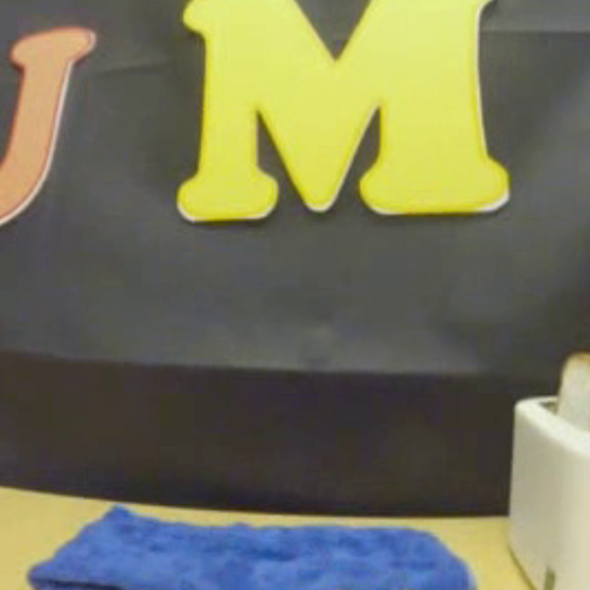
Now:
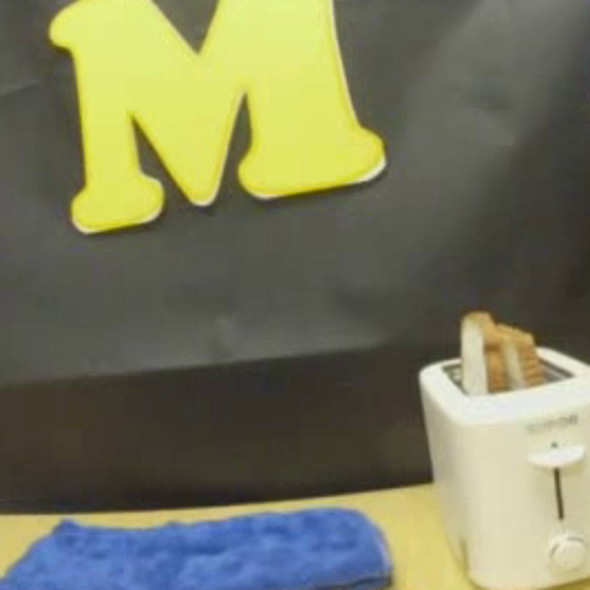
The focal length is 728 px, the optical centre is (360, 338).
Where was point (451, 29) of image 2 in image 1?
[589, 76]
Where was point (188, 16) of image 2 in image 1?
[330, 22]
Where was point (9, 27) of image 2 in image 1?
[138, 3]
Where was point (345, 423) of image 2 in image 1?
[426, 446]
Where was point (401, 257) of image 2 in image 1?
[509, 291]
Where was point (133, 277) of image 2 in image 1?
[233, 271]
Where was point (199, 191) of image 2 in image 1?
[317, 196]
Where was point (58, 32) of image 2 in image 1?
[192, 15]
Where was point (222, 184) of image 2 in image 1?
[341, 193]
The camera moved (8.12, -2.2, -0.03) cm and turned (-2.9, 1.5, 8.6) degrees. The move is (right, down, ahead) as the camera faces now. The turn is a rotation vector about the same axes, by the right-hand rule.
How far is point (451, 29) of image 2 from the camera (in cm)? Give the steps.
Match in image 1: (589, 76)
Lens distortion: too large to triangulate
Depth by eye: about 71.3 cm
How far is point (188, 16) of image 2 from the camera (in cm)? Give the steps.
Match in image 1: (330, 22)
Lens distortion: too large to triangulate
Depth by eye: about 76.8 cm
